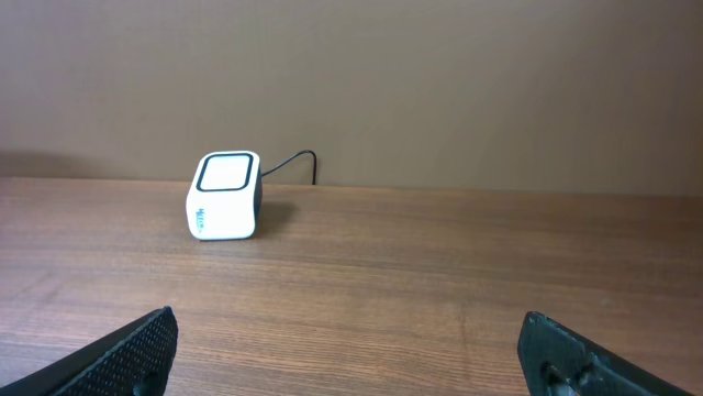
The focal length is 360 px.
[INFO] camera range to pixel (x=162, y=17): 0.551 m
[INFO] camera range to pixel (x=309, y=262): 0.434 m
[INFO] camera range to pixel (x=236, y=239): 0.484 m
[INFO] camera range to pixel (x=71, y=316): 0.359 m
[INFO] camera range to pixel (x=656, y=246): 0.451 m
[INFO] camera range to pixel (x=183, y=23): 0.552 m
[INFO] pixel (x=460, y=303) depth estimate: 0.366 m
